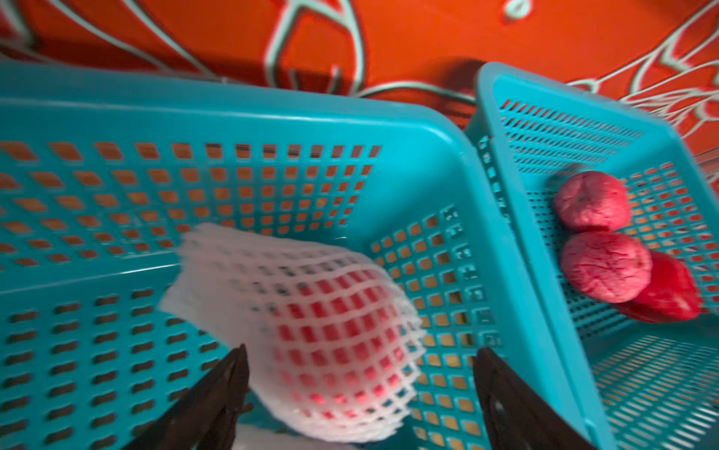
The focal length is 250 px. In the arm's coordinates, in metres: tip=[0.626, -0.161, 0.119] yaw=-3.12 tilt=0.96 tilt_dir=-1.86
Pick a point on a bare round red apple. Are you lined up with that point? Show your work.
Bare round red apple: at (592, 207)
Going straight down, the gripper lands at: (347, 357)
Error right in the picture ≈ 0.299 m
Error up in the picture ≈ 0.134 m
Picture right, in the arm's axes = (cos(yaw), sin(yaw)) = (cos(-3.12), sin(-3.12)) = (-1.000, -0.022)
Picture up, in the arm's axes = (-sin(yaw), cos(yaw)) = (0.022, -1.000)
Move = error right × picture right + error up × picture up = 0.299 × (-1.000, -0.022) + 0.134 × (0.022, -1.000) = (-0.296, -0.141) m
Target = tip + move = (0.626, -0.161) + (-0.296, -0.141) = (0.330, -0.302) m
Distance to move = √((-0.296)² + (-0.141)²) = 0.328 m
Lined up (within 0.02 m)? 0.328 ≥ 0.02, so no
